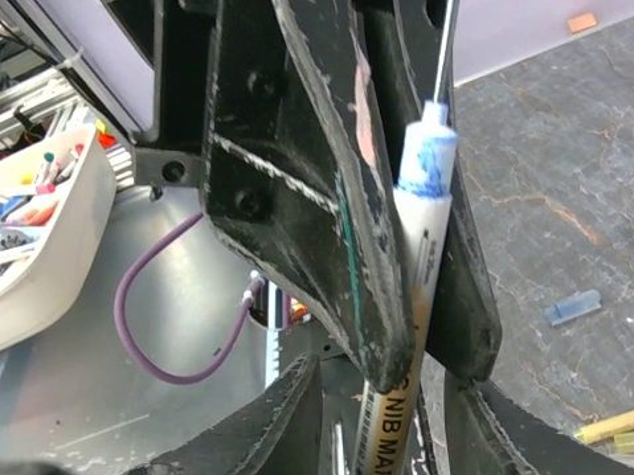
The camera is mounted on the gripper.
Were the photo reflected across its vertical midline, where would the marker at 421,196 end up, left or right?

left

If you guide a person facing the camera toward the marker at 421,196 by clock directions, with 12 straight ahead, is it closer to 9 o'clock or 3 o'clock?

9 o'clock

